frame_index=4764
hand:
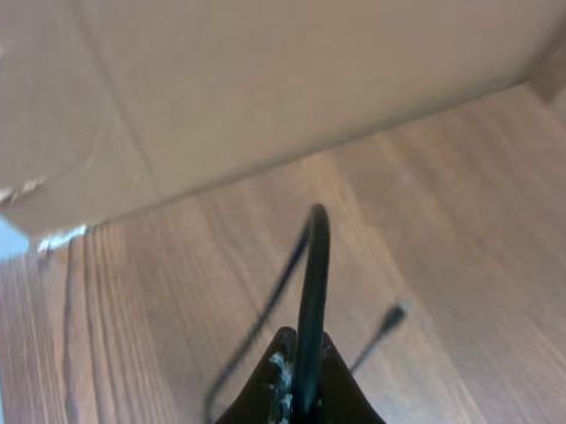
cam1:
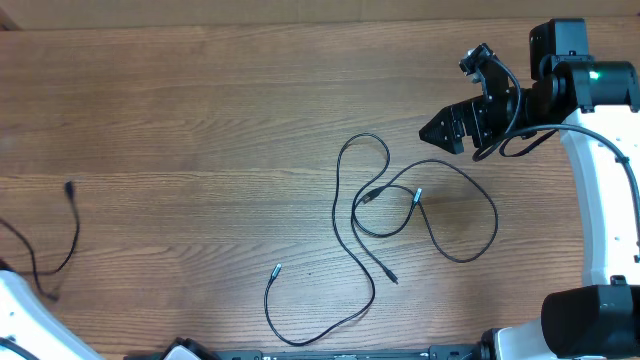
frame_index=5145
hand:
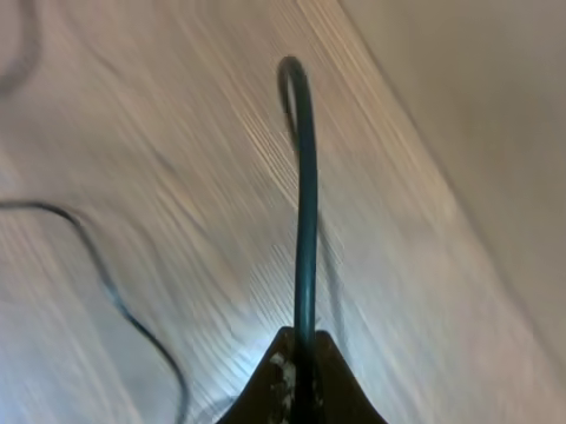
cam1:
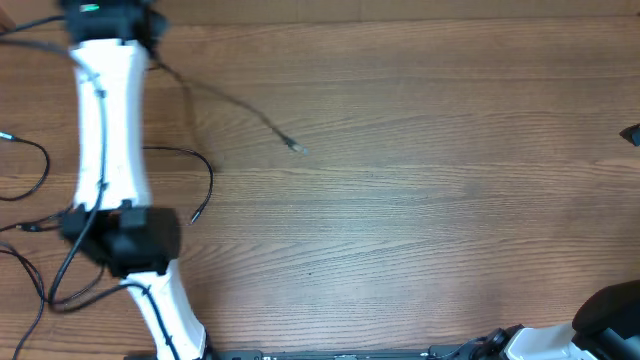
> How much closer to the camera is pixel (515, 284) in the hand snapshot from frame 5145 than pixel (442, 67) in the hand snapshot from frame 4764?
10.8 centimeters.
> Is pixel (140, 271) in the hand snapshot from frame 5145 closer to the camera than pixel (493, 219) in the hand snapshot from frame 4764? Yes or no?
Yes.
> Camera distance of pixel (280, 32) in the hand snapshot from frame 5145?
Roughly 42.2 centimeters.
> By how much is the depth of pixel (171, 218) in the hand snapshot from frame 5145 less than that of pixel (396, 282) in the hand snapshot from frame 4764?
8.7 centimeters.
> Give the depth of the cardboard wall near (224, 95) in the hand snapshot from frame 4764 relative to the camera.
Roughly 38.5 centimeters.
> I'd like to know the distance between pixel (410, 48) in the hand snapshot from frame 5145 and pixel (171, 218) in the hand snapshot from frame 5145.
Roughly 31.0 centimeters.
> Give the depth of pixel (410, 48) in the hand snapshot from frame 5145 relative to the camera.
Roughly 41.2 centimeters.
